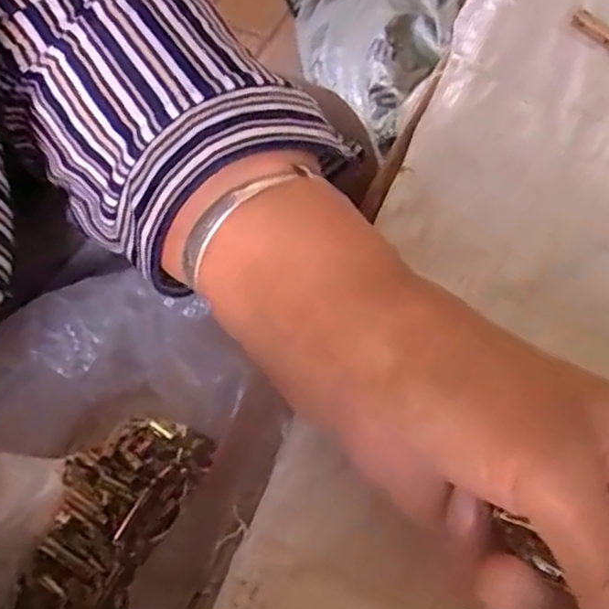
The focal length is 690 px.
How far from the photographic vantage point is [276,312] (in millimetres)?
223

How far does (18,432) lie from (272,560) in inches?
8.68

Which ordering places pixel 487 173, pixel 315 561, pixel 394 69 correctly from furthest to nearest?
pixel 394 69
pixel 487 173
pixel 315 561

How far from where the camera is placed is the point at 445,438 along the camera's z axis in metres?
0.184

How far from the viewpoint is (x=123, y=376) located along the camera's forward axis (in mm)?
358

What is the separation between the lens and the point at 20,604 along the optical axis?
47.4 cm

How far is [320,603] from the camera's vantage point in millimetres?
229

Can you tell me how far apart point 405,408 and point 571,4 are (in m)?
0.296

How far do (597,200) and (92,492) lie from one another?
16.05 inches

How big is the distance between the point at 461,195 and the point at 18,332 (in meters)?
0.215

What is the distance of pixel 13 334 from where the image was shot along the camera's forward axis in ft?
1.107

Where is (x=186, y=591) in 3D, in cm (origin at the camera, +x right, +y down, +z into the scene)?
(-4.0, 9.8, 24.9)

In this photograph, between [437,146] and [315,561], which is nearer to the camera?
[315,561]

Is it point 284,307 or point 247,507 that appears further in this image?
point 247,507

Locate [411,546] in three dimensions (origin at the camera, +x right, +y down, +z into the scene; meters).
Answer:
(0.035, 0.079, 0.230)

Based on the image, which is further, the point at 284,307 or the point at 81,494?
the point at 81,494

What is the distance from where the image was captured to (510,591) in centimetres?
17.3

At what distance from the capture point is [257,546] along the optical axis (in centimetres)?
23.5

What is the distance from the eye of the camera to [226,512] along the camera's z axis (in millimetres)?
251

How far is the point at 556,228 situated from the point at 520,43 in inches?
4.50

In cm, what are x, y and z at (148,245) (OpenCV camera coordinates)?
(-5.8, -2.3, 26.6)

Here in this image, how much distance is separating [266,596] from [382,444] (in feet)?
0.217

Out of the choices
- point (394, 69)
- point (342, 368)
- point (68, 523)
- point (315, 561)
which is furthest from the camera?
point (394, 69)
